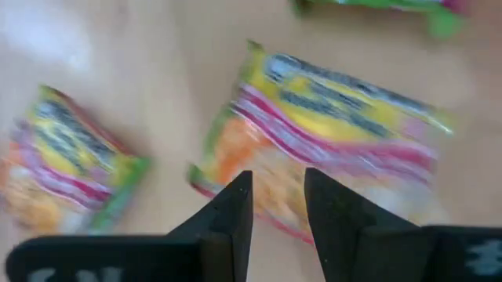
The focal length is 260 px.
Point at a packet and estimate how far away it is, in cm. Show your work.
Location: (72, 172)
Edge pixels: (29, 230), (96, 125)
Apparent span = sqrt((96 - 29)**2 + (230 - 125)**2) = 125 px
True span ~ 9.6 cm
Depth = focal length * true span / apparent span = 260 * 9.6 / 125 = 20.0 cm
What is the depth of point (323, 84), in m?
0.152
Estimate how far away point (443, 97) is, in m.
0.160
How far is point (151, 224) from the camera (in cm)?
20.6
